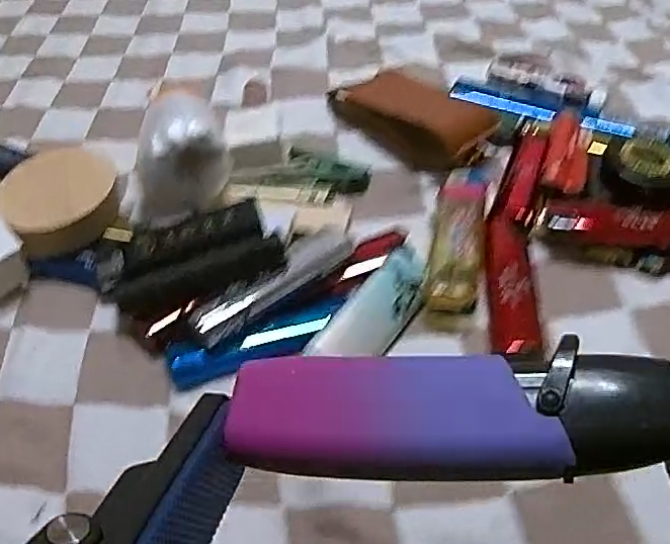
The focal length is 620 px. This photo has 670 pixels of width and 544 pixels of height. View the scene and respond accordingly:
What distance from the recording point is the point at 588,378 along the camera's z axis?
10.1 cm

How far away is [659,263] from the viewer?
0.886 ft

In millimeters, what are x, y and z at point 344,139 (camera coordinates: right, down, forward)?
(5, -76, 352)

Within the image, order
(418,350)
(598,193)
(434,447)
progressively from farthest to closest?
(598,193) → (418,350) → (434,447)

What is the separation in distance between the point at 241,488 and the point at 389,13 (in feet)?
1.298

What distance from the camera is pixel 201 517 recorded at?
98mm

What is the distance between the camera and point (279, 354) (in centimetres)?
24.8

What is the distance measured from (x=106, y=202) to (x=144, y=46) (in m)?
0.224

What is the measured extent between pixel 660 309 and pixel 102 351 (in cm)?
24.5

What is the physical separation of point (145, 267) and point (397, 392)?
18.1 cm

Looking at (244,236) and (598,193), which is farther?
(598,193)

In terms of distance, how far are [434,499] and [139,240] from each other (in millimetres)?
163

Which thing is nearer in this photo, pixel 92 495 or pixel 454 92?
pixel 92 495

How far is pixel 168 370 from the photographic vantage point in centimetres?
23.8

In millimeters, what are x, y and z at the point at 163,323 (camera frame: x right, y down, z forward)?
(-70, 21, 246)

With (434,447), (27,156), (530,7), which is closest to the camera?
(434,447)

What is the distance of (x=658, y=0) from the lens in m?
0.498

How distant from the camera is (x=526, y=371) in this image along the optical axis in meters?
0.105

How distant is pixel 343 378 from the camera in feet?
0.365

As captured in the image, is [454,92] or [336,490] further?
[454,92]

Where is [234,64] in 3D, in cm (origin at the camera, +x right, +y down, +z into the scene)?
(-7.5, -14.5, 42.1)

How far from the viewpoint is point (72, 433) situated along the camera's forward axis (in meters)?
0.217

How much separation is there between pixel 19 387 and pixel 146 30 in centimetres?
34.0
